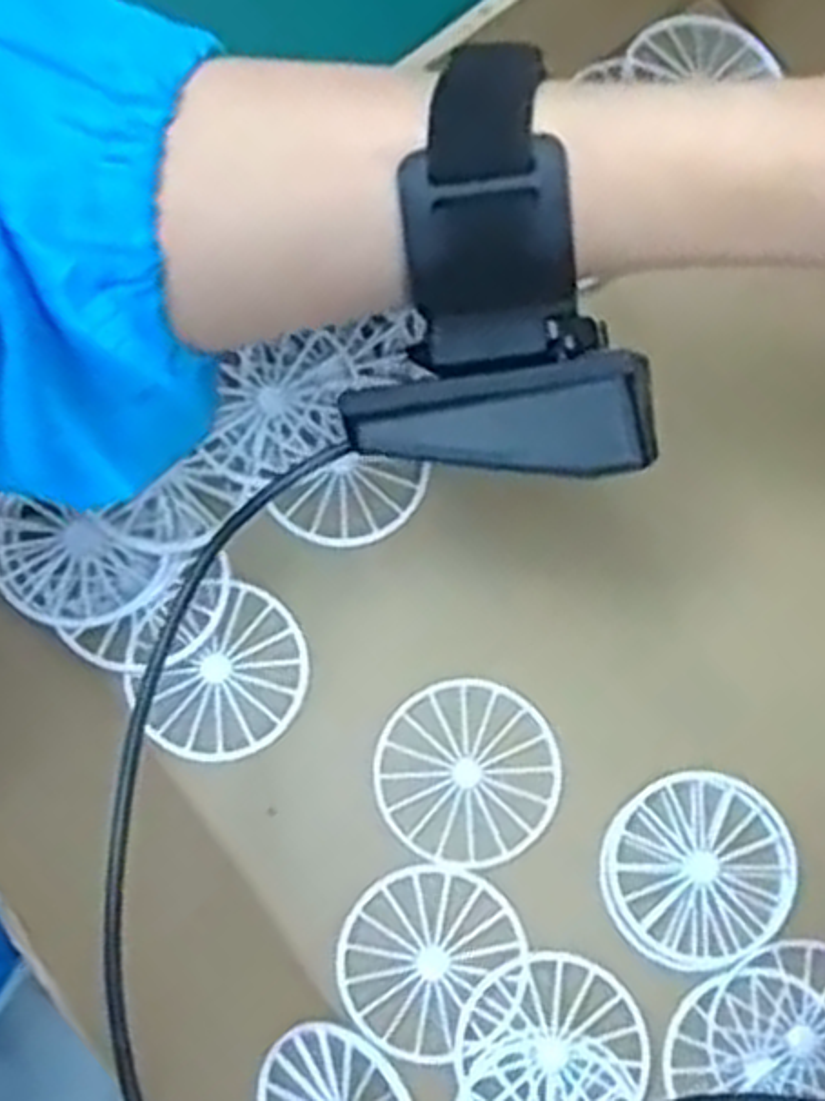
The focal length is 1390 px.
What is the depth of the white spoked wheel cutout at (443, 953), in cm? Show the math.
Edges: (477, 875), (367, 1036)
Physical span ≈ 5.3 cm
Span in the image = √((477 − 367)² + (1036 − 875)²) = 195 px
Distance from the camera = focal length × physical span / span in the image = 1390 × 5.3 / 195 = 37.8 cm
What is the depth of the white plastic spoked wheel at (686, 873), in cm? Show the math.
Edges: (695, 770), (695, 974)
Physical span ≈ 5.5 cm
Span in the image = 974 − 770 = 204 px
Distance from the camera = focal length × physical span / span in the image = 1390 × 5.5 / 204 = 37.5 cm
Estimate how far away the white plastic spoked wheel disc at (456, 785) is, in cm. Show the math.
Edges: (372, 773), (563, 773)
Physical span ≈ 5.3 cm
Span in the image = 563 − 372 = 191 px
Distance from the camera = focal length × physical span / span in the image = 1390 × 5.3 / 191 = 38.6 cm
